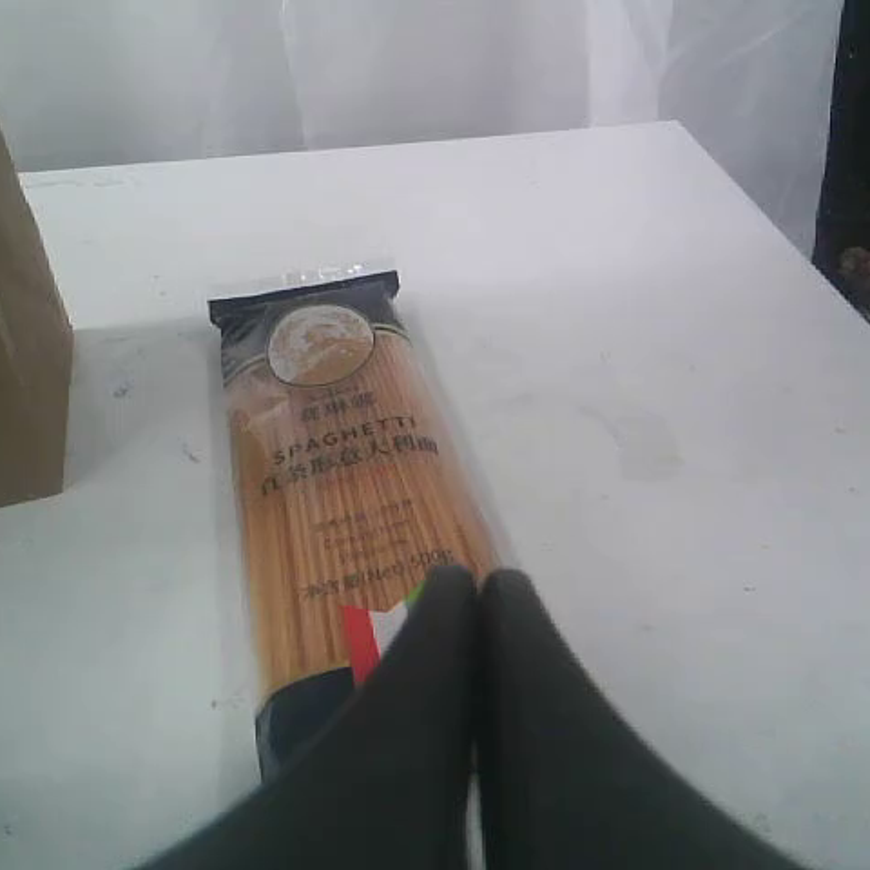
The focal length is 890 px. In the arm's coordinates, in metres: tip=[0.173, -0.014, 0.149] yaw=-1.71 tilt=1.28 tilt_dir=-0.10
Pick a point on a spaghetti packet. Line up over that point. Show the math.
Spaghetti packet: pixel (338, 492)
Going straight down, the gripper lands: below the picture
Error right in the picture: about -0.064 m
Error up in the picture: about 0.170 m
Picture right, in the arm's axes = (cos(yaw), sin(yaw)) = (cos(-1.71), sin(-1.71)) = (-0.139, -0.990)
Picture up, in the arm's axes = (-sin(yaw), cos(yaw)) = (0.990, -0.139)
Move = error right * picture right + error up * picture up = -0.064 * (-0.139, -0.990) + 0.170 * (0.990, -0.139) = (0.177, 0.040) m
New position = tip + move = (0.173, -0.014) + (0.177, 0.040) = (0.350, 0.026) m
Distance to move = sqrt(0.177^2 + 0.040^2) = 0.181 m
Lined up to begin with (within 0.02 m)? 0.181 >= 0.02, so no
